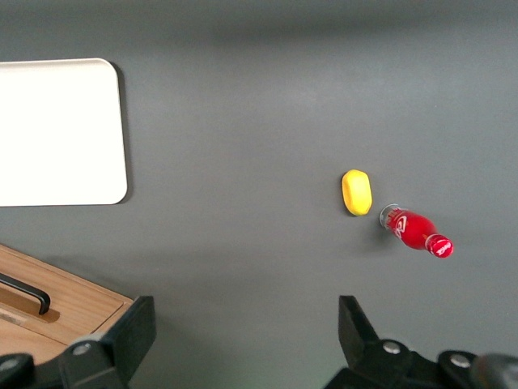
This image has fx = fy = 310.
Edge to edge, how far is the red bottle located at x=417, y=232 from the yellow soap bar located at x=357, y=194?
3.5 centimeters

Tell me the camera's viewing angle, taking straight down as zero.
8°

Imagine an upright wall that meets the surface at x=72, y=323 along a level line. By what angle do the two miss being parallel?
8°

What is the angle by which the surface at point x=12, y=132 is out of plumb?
90°

